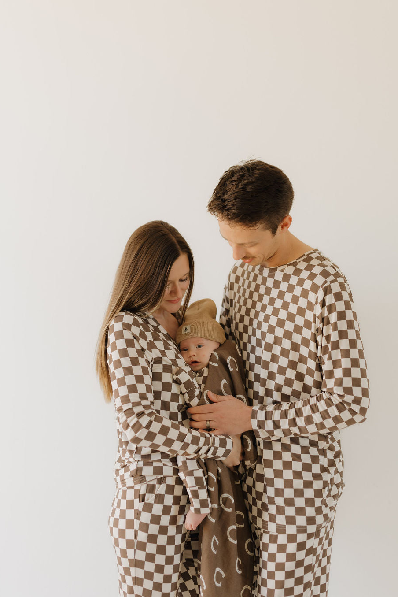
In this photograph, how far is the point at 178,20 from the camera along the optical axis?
6.61 feet

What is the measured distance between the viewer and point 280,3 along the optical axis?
6.36 feet

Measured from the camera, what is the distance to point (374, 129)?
1894mm

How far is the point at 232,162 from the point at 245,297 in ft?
2.16

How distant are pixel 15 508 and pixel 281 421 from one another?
1363 mm

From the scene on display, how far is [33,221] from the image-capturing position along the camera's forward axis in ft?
7.04

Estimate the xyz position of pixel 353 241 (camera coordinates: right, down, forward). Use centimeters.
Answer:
(58, -22, 195)

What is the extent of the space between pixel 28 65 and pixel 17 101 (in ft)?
0.50

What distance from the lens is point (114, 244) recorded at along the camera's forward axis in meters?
2.13

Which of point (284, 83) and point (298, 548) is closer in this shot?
point (298, 548)

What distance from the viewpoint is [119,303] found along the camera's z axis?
4.85 feet

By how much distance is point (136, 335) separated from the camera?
1430 mm

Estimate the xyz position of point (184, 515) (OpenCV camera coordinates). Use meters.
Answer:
(-0.04, 0.61, 1.46)

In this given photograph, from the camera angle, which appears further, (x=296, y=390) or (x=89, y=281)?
(x=89, y=281)

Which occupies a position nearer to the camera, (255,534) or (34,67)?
(255,534)

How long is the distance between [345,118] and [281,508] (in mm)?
1377

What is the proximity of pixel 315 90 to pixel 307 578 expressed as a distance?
5.42 ft

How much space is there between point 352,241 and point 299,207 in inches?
9.4

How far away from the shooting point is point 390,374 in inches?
77.0

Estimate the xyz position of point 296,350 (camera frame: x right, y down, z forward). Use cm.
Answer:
(28, 15, 150)

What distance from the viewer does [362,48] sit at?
1.89m
